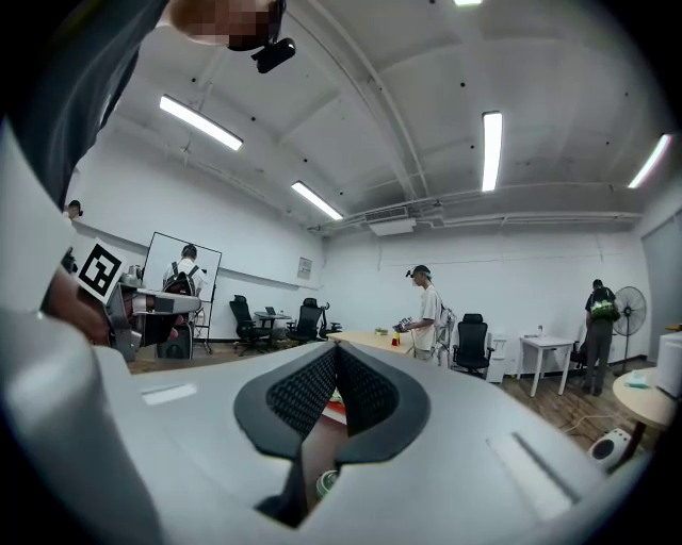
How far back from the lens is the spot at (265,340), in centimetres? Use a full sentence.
The range from the camera to the spot at (265,340) is 324.3 centimetres.
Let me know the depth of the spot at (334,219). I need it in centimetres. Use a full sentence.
The camera sees the spot at (334,219) at a depth of 396.0 centimetres.
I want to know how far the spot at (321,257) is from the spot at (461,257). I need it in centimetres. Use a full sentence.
The spot at (461,257) lies at a distance from the spot at (321,257) of about 372.6 centimetres.
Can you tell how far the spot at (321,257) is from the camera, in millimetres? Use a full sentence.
From where the picture was taken, the spot at (321,257) is about 4944 millimetres away.
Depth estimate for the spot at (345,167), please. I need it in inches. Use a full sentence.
The distance between the lens and the spot at (345,167) is 104.9 inches.
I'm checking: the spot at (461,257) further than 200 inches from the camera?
Nope.
